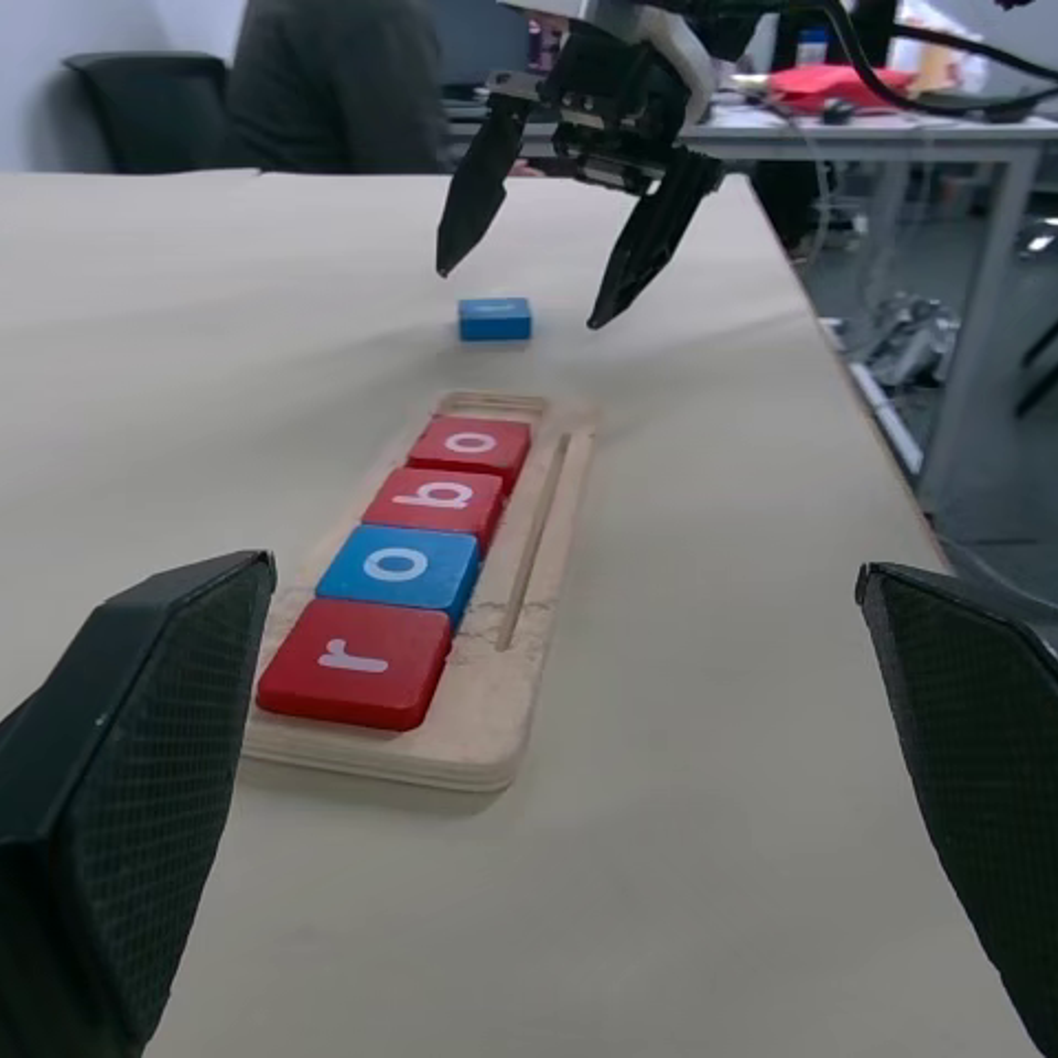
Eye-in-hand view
the red block near [358, 662] grasp width: 3.1 cm
further back: the red block near [358, 662] or the blue block near [397, 567]: The blue block
the blue block near [397, 567] distance from the red block near [358, 662]: 3.2 cm
